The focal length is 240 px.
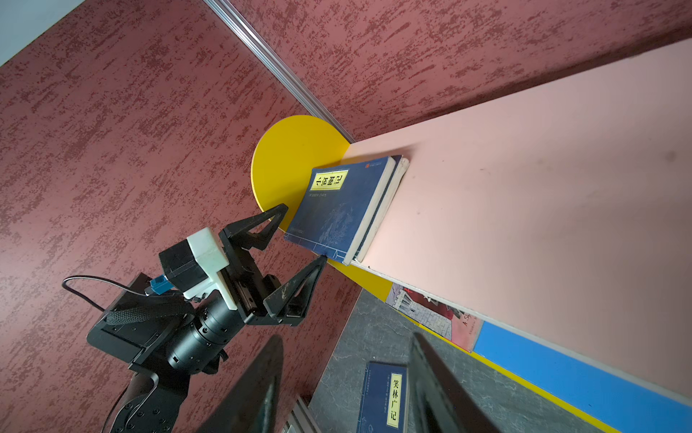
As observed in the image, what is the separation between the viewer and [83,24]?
1.635 feet

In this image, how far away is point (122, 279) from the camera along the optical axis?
0.537 metres

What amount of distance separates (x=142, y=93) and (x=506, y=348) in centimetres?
83.9

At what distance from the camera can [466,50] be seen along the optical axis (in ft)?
1.401

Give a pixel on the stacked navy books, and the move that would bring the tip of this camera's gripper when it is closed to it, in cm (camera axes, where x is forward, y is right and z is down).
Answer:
(337, 206), offset (22.8, -0.5, -5.6)

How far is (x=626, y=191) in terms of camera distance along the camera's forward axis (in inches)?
5.30

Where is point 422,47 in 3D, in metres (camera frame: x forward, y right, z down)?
(0.462, 0.154, -0.289)

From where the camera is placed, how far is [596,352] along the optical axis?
0.111m

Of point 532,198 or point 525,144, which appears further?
point 525,144

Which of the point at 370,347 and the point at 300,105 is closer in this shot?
the point at 370,347

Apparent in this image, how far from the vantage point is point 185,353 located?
0.280 meters

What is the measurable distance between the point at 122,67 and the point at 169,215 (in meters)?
0.315

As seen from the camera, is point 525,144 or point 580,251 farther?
point 525,144

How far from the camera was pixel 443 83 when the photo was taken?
501mm

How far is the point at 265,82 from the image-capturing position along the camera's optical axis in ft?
2.310

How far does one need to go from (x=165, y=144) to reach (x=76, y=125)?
0.488ft

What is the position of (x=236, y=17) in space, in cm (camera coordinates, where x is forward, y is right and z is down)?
(63.5, -27.5, -47.0)

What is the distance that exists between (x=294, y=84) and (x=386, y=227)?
0.620m
